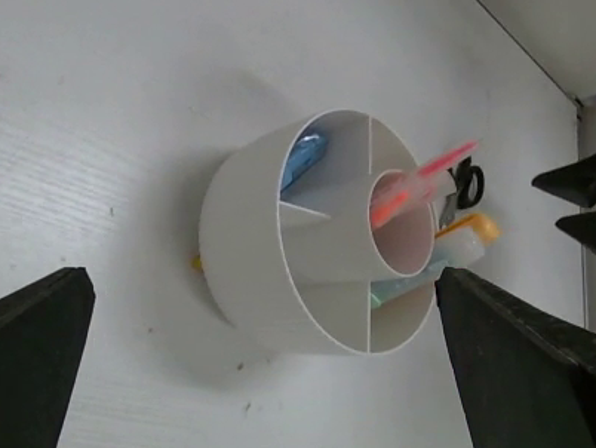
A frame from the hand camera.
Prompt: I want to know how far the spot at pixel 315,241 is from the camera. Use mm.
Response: 331 mm

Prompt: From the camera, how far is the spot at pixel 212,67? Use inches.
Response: 16 in

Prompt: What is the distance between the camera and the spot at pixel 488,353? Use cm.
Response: 12 cm

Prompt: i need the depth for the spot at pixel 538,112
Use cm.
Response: 80 cm

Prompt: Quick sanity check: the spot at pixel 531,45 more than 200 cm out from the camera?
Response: Nope

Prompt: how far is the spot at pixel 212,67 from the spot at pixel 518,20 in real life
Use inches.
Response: 21 in

